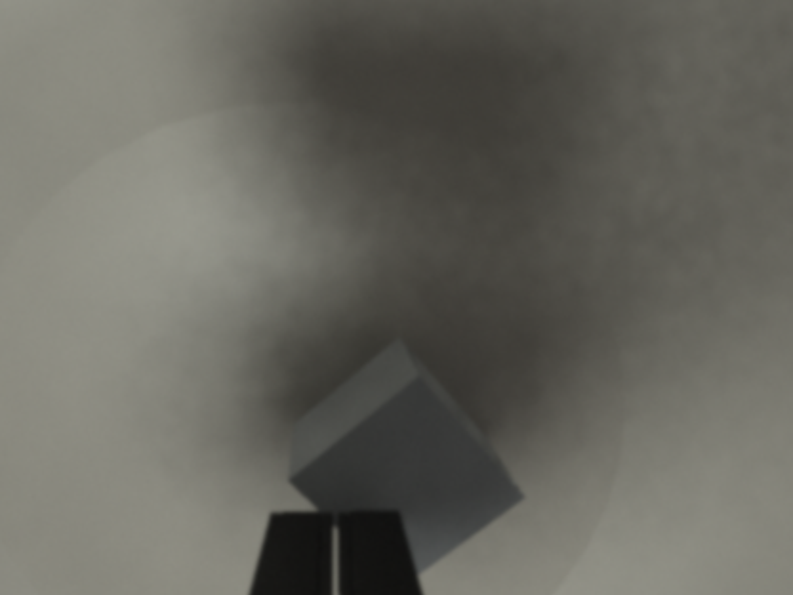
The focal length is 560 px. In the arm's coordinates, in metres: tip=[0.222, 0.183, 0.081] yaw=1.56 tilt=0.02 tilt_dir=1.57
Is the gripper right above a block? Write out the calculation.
Block: pixel (401, 456)
Where the gripper would land: (334, 514)
Error right in the image ≈ 0.011 m
Error up in the image ≈ 0.011 m
Image right, in the arm's axes = (cos(yaw), sin(yaw)) = (cos(1.56), sin(1.56)) = (0.011, 1.000)
Image up, in the arm's axes = (-sin(yaw), cos(yaw)) = (-1.000, 0.011)
Move = error right × image right + error up × image up = 0.011 × (0.011, 1.000) + 0.011 × (-1.000, 0.011) = (-0.011, 0.011) m
Goal = tip + move = (0.222, 0.183) + (-0.011, 0.011) = (0.211, 0.194) m
Length of the move = √((-0.011)² + 0.011²) = 0.016 m
Lined up (within 0.02 m)? 0.016 < 0.02, so yes
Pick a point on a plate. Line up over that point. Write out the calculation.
Plate: pixel (275, 197)
Where the gripper would land: (334, 514)
Error right in the image ≈ -0.011 m
Error up in the image ≈ 0.053 m
Image right, in the arm's axes = (cos(yaw), sin(yaw)) = (cos(1.56), sin(1.56)) = (0.011, 1.000)
Image up, in the arm's axes = (-sin(yaw), cos(yaw)) = (-1.000, 0.011)
Move = error right × image right + error up × image up = -0.011 × (0.011, 1.000) + 0.053 × (-1.000, 0.011) = (-0.053, -0.010) m
Goal = tip + move = (0.222, 0.183) + (-0.053, -0.010) = (0.169, 0.173) m
Length of the move = √((-0.053)² + (-0.010)²) = 0.054 m
Lined up already (within 0.02 m)? 0.054 ≥ 0.02, so no
